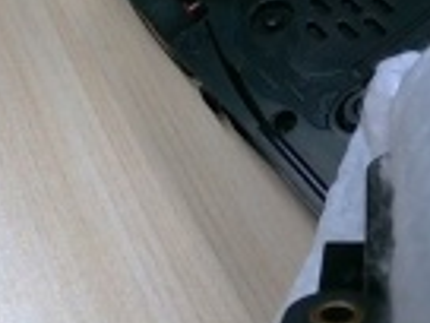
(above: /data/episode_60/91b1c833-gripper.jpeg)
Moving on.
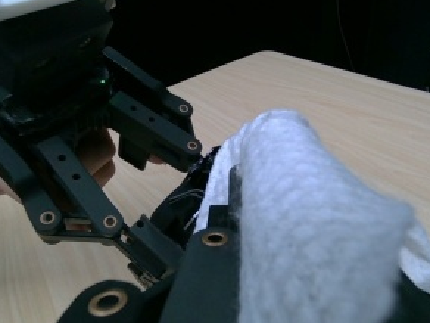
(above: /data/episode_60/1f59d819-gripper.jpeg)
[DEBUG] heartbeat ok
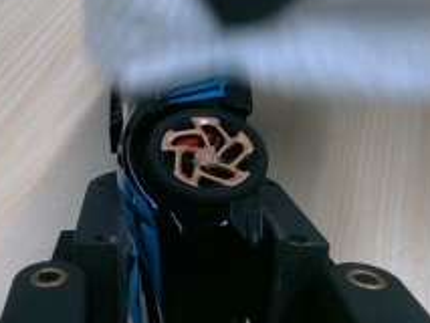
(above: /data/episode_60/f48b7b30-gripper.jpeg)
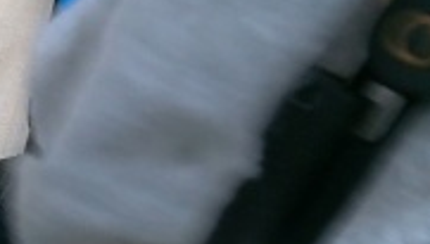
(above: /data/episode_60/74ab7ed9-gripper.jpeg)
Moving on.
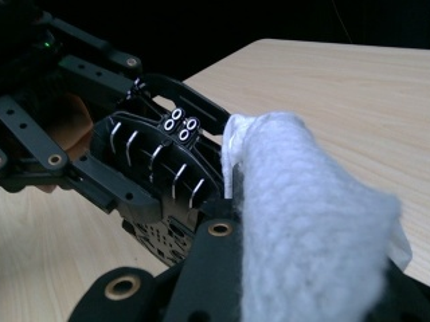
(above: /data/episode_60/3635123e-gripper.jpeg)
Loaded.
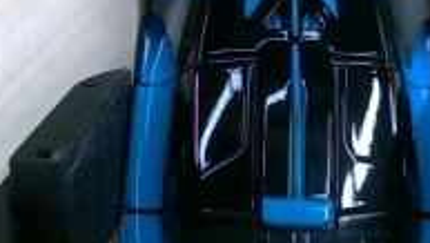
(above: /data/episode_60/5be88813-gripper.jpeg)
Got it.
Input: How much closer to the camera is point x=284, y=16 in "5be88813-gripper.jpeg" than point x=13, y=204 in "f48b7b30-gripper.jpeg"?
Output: 62 millimetres
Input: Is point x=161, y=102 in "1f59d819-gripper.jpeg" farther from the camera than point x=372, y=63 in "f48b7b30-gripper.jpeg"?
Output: yes
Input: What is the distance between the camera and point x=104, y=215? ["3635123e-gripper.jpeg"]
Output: about 324 millimetres
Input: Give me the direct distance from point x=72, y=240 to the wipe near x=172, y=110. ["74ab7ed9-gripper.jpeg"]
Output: about 19 millimetres
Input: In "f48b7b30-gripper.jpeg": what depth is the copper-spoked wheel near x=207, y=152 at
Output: about 71 millimetres
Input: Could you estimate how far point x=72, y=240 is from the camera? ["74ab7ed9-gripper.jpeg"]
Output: about 56 millimetres
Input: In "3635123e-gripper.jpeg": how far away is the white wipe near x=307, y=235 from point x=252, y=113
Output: about 343 millimetres
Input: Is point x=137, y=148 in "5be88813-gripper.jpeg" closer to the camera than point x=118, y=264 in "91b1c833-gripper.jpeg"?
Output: yes
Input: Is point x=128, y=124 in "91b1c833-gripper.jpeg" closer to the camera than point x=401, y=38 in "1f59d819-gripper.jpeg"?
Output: yes
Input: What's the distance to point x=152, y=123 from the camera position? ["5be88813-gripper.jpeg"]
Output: about 84 millimetres
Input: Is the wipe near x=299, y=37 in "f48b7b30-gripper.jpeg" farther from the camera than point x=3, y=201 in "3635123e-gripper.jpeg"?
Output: no
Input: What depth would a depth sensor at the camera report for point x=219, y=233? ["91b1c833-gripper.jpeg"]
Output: about 149 millimetres
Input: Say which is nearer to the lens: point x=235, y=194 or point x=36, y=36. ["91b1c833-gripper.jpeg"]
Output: point x=235, y=194
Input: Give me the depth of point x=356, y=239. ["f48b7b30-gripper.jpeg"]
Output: about 148 millimetres
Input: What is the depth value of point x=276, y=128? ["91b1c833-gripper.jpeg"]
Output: about 136 millimetres
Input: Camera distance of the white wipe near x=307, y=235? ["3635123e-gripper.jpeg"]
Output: about 59 millimetres
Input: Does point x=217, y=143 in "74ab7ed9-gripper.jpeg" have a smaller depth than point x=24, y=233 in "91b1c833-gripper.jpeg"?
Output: yes
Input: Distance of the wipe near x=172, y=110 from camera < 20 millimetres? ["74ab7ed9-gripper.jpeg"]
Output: no
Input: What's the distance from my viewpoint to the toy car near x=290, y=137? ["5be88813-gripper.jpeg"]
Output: about 80 millimetres
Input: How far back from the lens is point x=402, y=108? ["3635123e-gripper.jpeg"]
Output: about 299 millimetres
